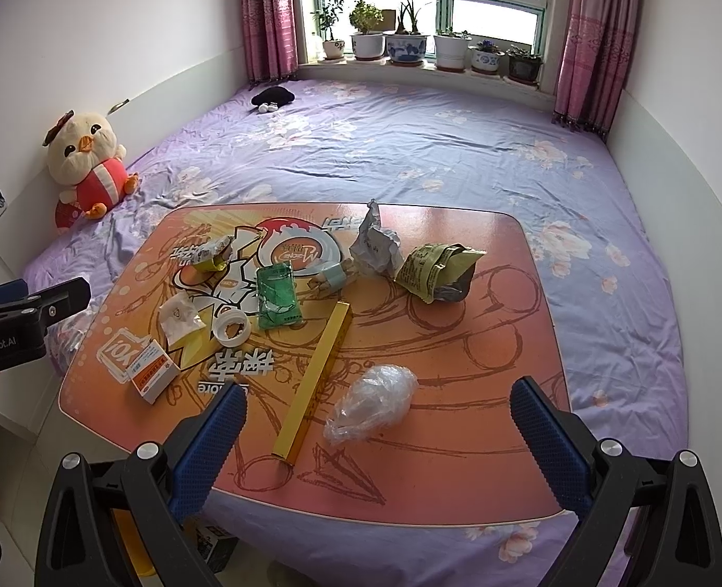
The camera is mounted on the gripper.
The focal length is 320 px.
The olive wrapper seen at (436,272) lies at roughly 0.292 meters from the camera.
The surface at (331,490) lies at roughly 0.211 meters from the camera.
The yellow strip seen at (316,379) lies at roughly 0.256 meters from the camera.
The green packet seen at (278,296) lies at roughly 0.329 meters from the camera.
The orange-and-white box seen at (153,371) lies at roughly 0.265 meters from the camera.
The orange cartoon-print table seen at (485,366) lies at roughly 0.270 meters from the camera.
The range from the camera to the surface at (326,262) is 0.368 meters.
